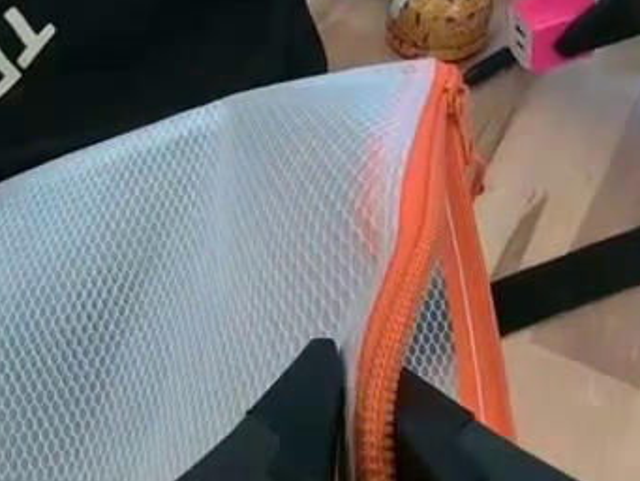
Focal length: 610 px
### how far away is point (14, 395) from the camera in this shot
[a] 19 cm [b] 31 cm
[a] 19 cm

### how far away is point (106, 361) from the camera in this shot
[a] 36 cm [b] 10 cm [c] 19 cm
[c] 19 cm

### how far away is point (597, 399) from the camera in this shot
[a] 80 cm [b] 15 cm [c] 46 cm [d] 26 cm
[d] 26 cm

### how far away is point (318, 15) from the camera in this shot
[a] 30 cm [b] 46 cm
[b] 46 cm

